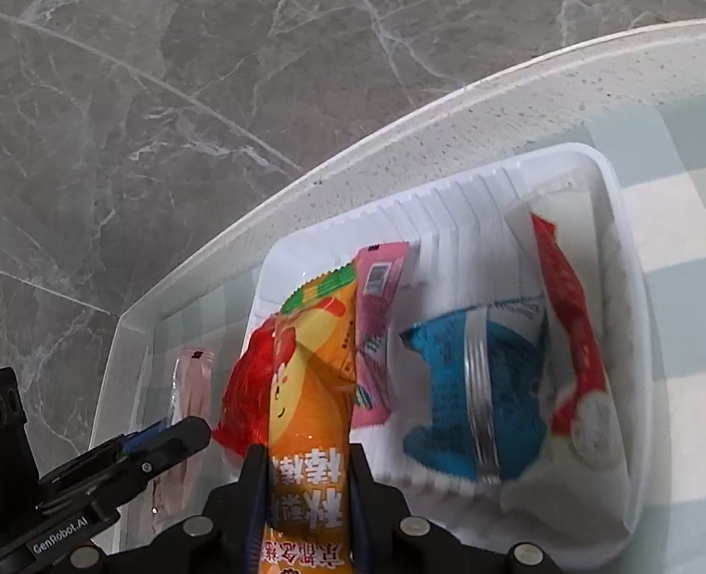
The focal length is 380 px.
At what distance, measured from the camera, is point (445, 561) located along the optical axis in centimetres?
6.0

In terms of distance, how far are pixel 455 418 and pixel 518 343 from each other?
0.047m

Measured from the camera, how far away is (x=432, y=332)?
0.558 ft

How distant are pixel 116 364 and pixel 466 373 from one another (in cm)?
57.2

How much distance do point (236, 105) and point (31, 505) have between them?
27.4cm

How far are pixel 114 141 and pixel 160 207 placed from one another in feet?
0.292

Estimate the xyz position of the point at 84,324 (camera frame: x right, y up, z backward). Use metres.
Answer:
(-0.434, -0.044, -0.502)

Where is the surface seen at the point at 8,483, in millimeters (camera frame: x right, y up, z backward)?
(-185, -98, -119)

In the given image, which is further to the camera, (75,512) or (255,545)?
(75,512)

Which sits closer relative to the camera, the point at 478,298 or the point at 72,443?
the point at 478,298

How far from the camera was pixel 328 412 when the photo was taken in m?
0.101

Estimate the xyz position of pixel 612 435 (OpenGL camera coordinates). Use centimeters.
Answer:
(8.8, -4.3, -9.7)

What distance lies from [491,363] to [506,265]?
84 mm

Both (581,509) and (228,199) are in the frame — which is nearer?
(581,509)

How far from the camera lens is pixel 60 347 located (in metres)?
0.460

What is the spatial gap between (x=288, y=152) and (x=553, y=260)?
196mm

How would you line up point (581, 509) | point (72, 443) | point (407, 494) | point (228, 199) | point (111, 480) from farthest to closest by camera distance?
point (72, 443), point (228, 199), point (407, 494), point (111, 480), point (581, 509)

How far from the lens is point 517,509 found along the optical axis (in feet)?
0.384

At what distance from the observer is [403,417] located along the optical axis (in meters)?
0.205

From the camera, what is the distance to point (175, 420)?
0.179 meters

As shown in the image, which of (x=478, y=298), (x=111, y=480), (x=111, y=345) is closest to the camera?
(x=111, y=480)

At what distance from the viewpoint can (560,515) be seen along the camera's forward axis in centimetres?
10.1

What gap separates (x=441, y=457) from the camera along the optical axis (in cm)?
14.3
